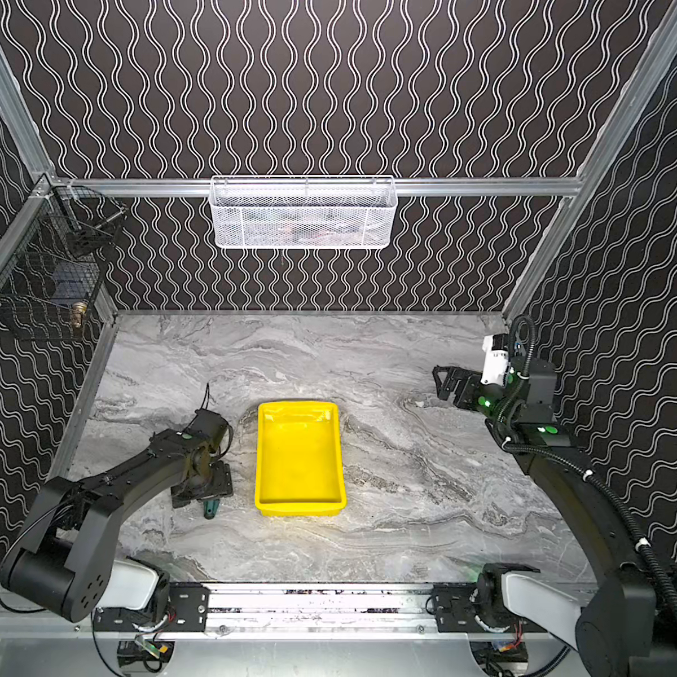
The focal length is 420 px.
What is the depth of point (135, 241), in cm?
108.8
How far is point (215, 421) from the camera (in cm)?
75.7
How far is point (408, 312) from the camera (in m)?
1.274
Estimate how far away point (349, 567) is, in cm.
80.9
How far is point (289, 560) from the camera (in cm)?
81.8
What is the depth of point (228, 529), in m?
0.853
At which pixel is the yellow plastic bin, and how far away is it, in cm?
(300, 465), 92.7 cm
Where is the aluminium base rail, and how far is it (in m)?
(237, 611), 0.771 m
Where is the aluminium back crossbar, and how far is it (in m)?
(62, 188), 0.928 m
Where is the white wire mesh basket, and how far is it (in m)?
(302, 212), 0.616 m
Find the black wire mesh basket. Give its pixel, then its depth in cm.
(54, 276), 92.5 cm
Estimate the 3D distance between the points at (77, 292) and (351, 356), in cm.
67.4
